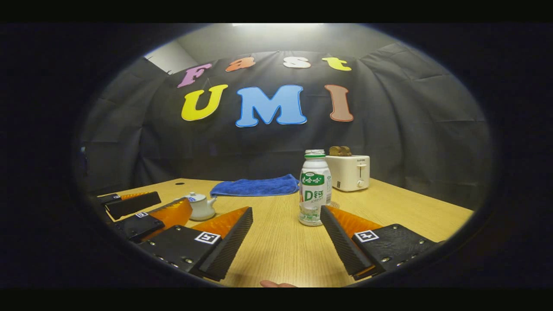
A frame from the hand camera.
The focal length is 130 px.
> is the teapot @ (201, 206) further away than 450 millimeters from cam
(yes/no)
no
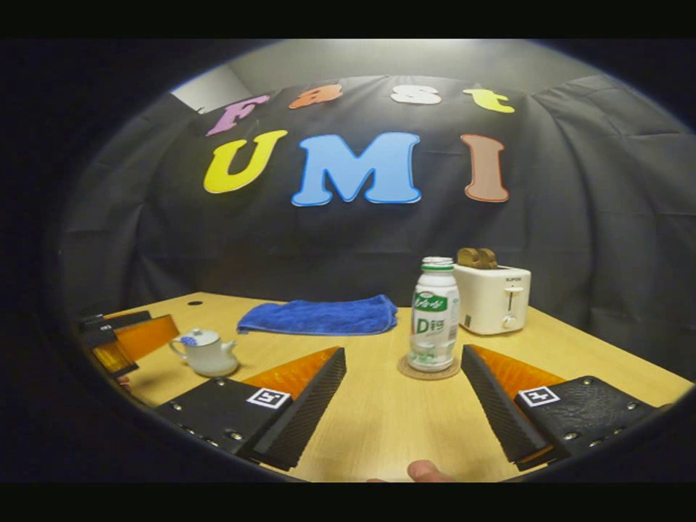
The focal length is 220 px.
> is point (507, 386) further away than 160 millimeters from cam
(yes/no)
no
